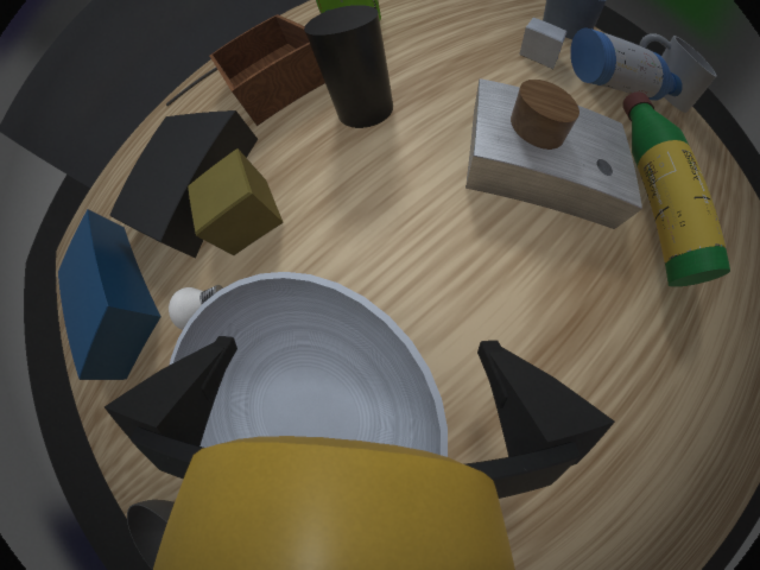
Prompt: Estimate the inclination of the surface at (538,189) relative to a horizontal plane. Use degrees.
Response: 90

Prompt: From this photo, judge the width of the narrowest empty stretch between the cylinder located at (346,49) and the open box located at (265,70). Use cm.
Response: 4

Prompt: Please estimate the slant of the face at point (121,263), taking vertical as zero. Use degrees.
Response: 0

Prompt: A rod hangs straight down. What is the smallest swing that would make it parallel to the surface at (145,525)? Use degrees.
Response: 15

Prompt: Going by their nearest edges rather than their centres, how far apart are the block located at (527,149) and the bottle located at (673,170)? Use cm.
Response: 2

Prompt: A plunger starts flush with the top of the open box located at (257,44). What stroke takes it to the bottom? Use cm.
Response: 4

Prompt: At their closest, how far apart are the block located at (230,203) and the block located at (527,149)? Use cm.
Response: 12

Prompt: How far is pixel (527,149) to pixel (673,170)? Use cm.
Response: 12

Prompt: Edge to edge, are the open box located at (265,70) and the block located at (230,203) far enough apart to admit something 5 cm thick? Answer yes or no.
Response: Yes

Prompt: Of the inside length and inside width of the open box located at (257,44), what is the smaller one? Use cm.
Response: 8

